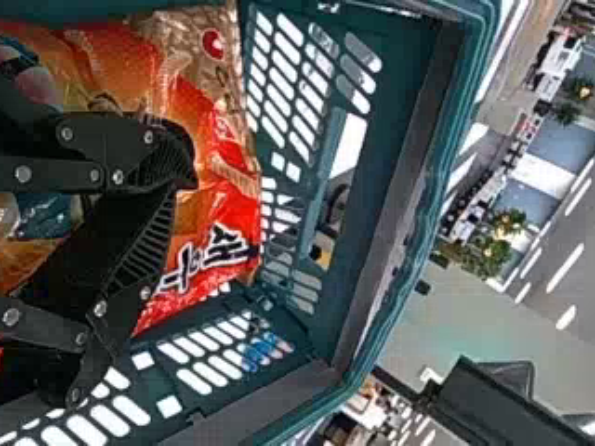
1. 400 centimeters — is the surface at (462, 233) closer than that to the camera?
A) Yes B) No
B
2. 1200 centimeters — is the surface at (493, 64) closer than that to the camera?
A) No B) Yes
B
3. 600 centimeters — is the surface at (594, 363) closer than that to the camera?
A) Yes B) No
A
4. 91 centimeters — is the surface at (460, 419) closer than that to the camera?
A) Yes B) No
B
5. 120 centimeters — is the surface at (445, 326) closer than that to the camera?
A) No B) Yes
A
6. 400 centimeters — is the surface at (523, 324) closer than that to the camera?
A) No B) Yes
B
